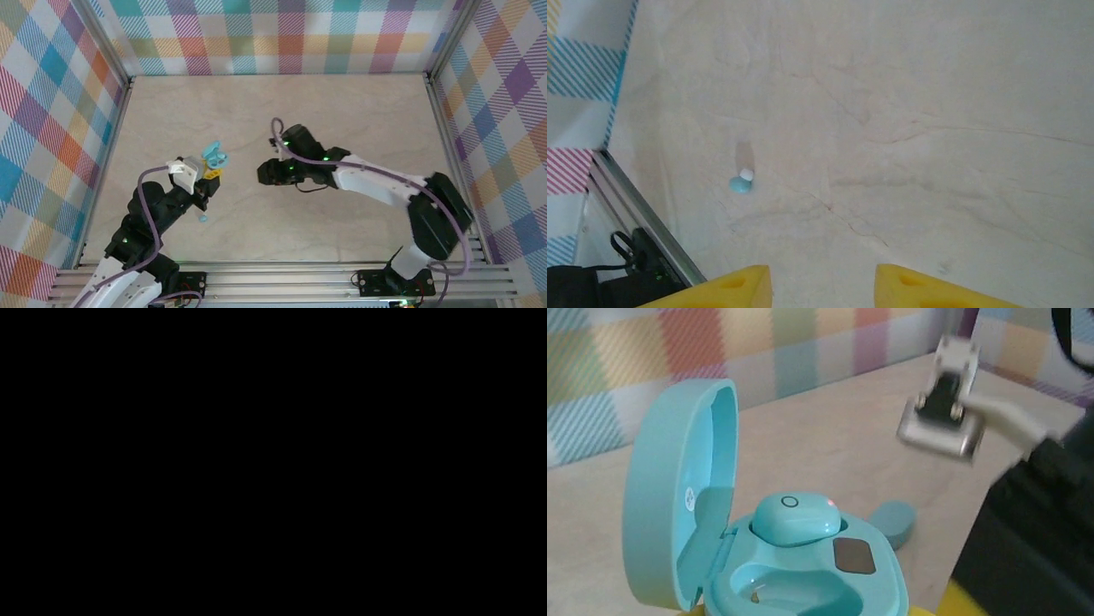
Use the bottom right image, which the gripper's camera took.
Question: Which is at less depth: the lid seen at (x=671, y=491) or the empty well seen at (x=786, y=595)? Return JSON.
Answer: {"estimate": "lid"}

Question: From the empty well seen at (x=786, y=595), how far is the seated earbud seen at (x=795, y=517), in inches? Return JSON.
Answer: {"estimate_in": 0.7}

Question: Could you tell me how long the seated earbud seen at (x=795, y=517) is in the real world, in inches? Return JSON.
Answer: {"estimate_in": 0.8}

